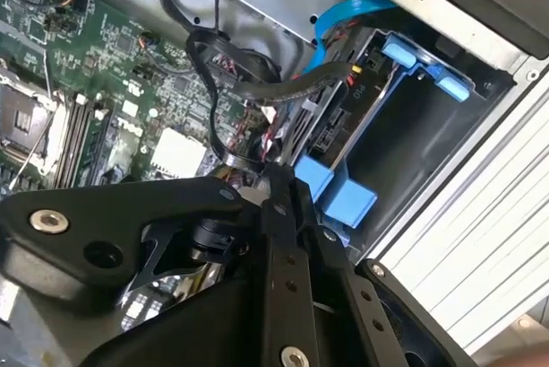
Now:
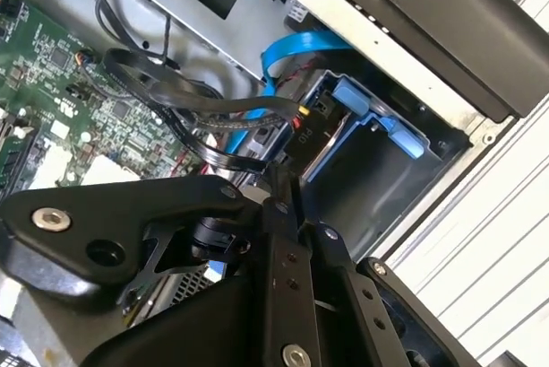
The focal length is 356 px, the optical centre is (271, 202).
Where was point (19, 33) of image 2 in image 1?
[88, 25]
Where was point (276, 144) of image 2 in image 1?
[331, 102]
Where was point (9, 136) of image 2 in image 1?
[91, 119]
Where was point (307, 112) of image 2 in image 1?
[359, 70]
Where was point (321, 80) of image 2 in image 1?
[371, 39]
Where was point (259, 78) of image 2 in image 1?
[308, 41]
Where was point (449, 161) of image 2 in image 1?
[494, 100]
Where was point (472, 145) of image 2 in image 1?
[516, 84]
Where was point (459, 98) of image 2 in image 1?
[502, 40]
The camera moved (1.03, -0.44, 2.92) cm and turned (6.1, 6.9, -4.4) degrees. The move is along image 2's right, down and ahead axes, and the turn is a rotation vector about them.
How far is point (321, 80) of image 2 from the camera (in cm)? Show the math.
In image 1: (371, 39)
Lens distortion: small
Corrected for the turn = (371, 39) rotated by (-6.1, -6.9, 4.4) degrees = (333, 92)
Disparity in x = 333 - 321 = 12 px
Pixels from centre = 333 - 271 = 62 px
Depth = (focal length * move right - pixels from centre * move ahead) / disparity = (356 * 1.03 - 62 * 2.92) / 12 = (366.68 - 181.04) / 12 = 185.64 / 12 = 15.5 cm
